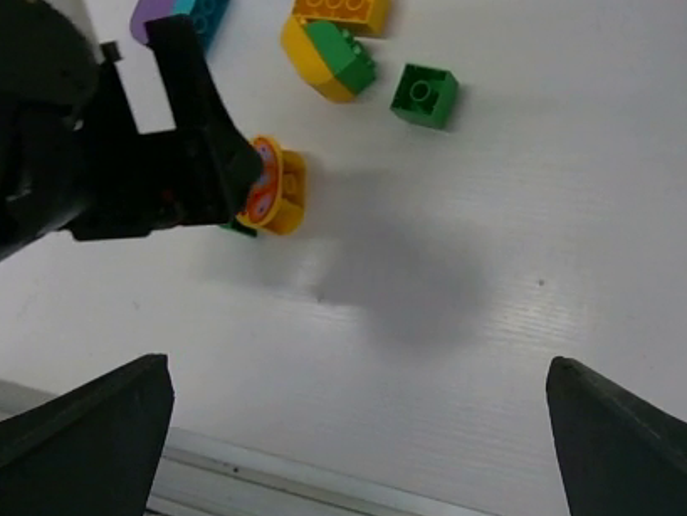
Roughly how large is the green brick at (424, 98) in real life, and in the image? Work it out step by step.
Actual size ≈ 3.7 cm
Endpoints: (415, 124), (435, 68)
Apparent size = √((435 − 415)² + (124 − 68)²) = 59 px
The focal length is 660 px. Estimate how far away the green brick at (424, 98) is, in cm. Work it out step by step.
Depth = focal length × actual size / apparent size = 660 × 3.7 / 59 = 41.4 cm
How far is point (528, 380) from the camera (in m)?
0.379
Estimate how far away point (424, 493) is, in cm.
39.8
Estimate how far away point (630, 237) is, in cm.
36.6
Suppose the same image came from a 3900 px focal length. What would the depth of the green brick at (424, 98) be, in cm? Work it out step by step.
Depth = focal length × actual size / apparent size = 3900 × 3.7 / 59 = 244.6 cm
